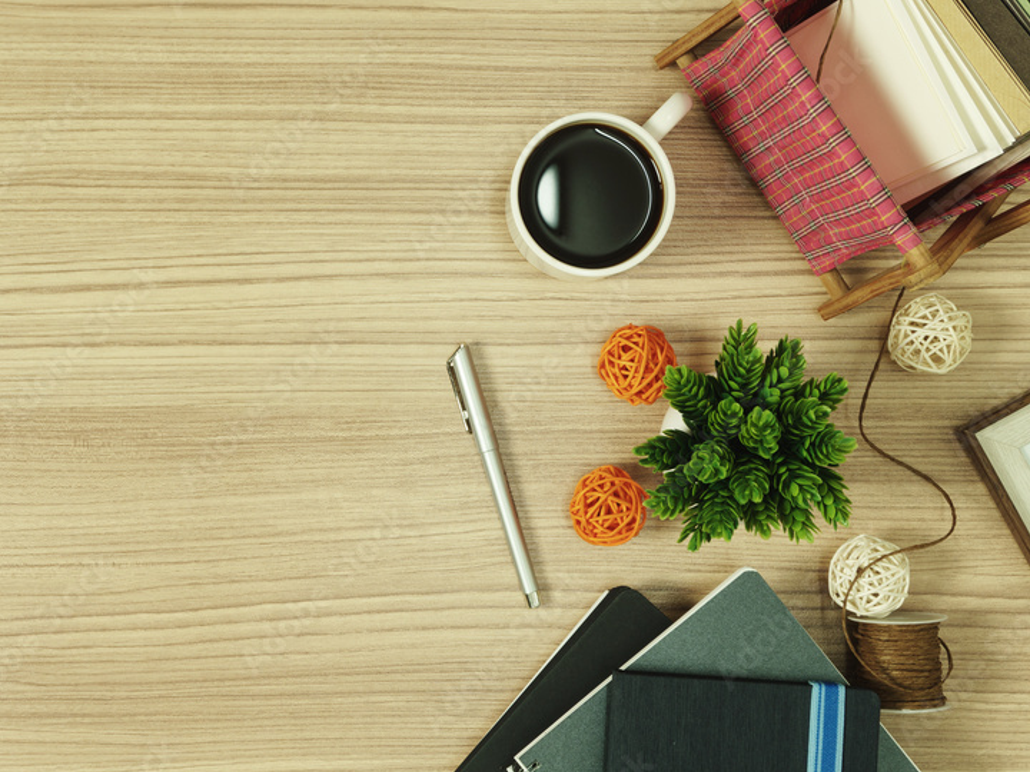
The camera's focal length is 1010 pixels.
Q1. What distance separates the silver pen from the camera, in cm?
A1. 52.3 centimeters

Q2. Could you estimate how far the white rattan ball @ column 930, row 336 is from the camera, in cm?
A2. 51.3 centimeters

Q3. I'd like the distance from the camera to the white coffee cup. In cm, please.
A3. 49.2 centimeters

Q4. Quick one: depth of the point at column 190, row 123, in cm?
A4. 52.8 centimeters

Q5. Tell me the distance from the viewpoint to the point at column 489, row 475. In cm, please.
A5. 52.5 centimeters

